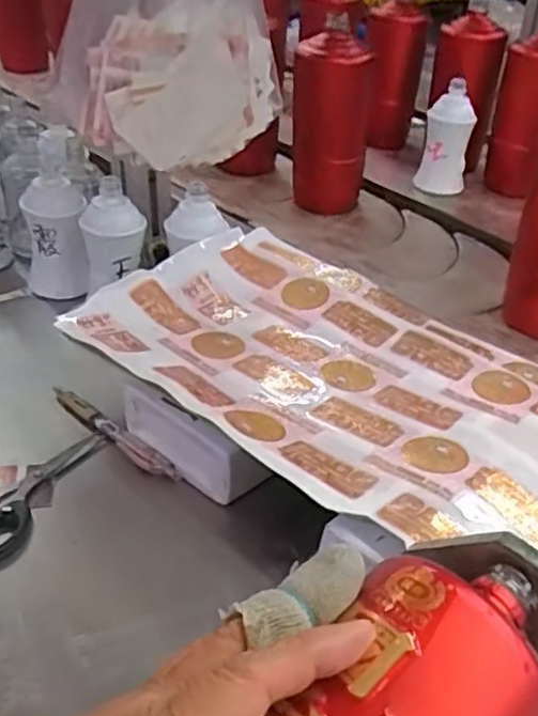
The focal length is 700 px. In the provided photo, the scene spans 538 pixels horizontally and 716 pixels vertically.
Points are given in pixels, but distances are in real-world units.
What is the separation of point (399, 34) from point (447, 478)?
717 millimetres

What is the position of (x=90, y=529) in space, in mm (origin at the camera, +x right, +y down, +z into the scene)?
(-117, 113, 462)

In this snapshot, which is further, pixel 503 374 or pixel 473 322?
pixel 473 322

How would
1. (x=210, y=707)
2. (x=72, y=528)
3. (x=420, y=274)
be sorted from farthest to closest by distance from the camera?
1. (x=420, y=274)
2. (x=72, y=528)
3. (x=210, y=707)

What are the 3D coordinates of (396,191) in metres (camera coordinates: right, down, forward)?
(0.149, -0.193, 0.832)

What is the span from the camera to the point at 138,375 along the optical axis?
1.574 ft

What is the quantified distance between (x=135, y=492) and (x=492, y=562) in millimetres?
278

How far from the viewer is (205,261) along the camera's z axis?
0.610 metres

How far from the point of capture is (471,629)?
222 millimetres

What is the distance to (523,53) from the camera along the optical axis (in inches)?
32.30

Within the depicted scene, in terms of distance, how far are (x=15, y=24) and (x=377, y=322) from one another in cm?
91.3

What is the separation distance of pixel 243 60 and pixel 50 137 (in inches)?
9.97

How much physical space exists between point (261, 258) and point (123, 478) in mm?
241

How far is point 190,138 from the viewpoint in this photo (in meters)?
0.604

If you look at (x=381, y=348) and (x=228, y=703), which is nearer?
(x=228, y=703)

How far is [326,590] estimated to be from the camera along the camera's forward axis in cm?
23.7

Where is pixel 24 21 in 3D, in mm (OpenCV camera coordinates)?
(-373, -513, 1156)

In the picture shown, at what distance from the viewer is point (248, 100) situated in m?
0.622

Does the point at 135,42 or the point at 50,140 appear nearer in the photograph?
the point at 135,42

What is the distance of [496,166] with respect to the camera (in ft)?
3.017

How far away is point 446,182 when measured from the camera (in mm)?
835

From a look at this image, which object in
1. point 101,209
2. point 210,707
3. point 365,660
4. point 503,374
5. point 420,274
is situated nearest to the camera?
point 210,707

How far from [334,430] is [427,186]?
0.483 metres
